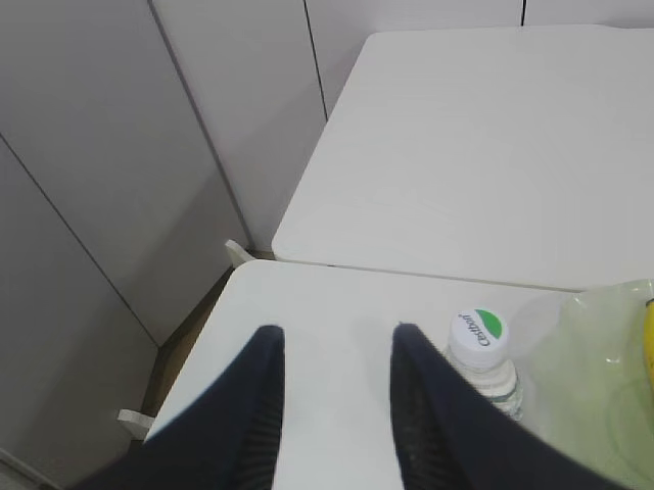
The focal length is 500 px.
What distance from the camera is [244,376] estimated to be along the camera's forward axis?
91 millimetres

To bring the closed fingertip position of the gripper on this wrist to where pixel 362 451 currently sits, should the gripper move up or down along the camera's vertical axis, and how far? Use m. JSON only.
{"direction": "down", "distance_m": 0.152}

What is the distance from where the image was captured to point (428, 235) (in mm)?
578

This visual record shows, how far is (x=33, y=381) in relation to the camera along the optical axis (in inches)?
35.50

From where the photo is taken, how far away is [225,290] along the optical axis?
56.7 cm

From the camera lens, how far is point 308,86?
3.686ft

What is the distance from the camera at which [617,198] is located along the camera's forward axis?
1.879 ft

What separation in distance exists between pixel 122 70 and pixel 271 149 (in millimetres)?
390

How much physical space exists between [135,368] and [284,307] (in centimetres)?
82.5

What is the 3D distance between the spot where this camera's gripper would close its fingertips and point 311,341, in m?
0.39

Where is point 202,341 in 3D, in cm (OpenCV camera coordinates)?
(-12.9, 11.8, 52.1)

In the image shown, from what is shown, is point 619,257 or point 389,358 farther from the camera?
point 619,257

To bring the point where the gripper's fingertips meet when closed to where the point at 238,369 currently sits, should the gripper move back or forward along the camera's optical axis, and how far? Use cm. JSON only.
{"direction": "back", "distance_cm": 2.6}

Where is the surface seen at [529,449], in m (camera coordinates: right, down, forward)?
(0.028, 0.031, 0.071)

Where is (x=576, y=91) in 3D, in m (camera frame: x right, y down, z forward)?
(0.362, -0.199, 0.737)

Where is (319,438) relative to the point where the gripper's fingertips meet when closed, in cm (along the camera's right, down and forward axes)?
(-0.9, 14.7, 30.8)

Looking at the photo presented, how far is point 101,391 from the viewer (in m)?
1.08

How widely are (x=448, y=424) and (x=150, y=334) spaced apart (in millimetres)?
1316

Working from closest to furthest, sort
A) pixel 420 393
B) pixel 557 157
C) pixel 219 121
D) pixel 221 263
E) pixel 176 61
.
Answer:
pixel 420 393 < pixel 557 157 < pixel 176 61 < pixel 219 121 < pixel 221 263

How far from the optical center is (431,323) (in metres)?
0.49

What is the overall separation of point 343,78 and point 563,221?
65.3 cm

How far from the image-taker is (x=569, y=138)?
66.3 centimetres

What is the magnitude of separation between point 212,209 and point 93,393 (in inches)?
21.26

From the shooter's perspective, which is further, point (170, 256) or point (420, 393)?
point (170, 256)

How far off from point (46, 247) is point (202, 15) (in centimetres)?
56.2

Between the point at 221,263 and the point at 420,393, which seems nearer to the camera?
the point at 420,393

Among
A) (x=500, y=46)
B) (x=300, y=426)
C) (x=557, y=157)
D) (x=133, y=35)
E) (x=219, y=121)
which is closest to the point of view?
(x=300, y=426)
